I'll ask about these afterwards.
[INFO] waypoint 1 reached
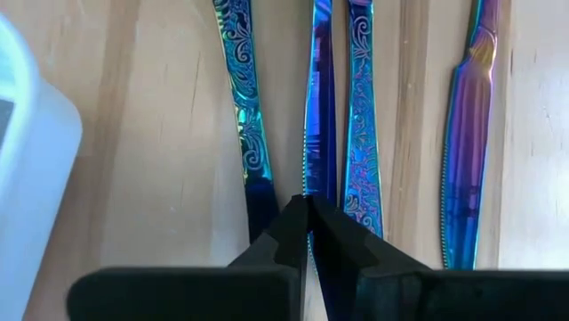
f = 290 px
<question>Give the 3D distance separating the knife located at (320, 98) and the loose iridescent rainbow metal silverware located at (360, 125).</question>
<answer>1.9 cm</answer>
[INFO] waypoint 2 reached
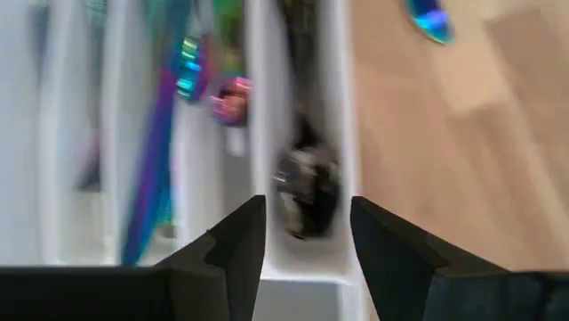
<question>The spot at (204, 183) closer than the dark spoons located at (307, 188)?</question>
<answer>Nope</answer>
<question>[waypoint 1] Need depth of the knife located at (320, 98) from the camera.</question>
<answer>10.9 cm</answer>
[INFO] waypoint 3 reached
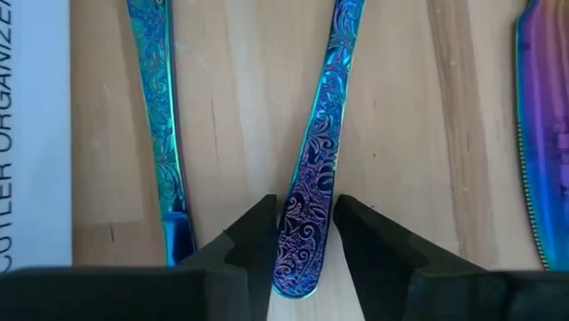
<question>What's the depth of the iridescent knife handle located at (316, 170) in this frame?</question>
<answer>9.7 cm</answer>
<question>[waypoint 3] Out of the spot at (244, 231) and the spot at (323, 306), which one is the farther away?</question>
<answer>The spot at (323, 306)</answer>
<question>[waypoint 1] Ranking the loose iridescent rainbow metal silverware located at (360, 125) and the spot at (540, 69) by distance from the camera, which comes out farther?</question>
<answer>The spot at (540, 69)</answer>
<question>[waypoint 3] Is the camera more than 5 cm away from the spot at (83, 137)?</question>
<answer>Yep</answer>
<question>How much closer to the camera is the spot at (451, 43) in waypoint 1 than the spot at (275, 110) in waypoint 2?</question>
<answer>8.2 cm</answer>
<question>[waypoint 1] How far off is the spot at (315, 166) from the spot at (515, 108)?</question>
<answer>10.4 cm</answer>
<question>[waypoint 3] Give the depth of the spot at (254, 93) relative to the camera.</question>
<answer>9.9 cm</answer>
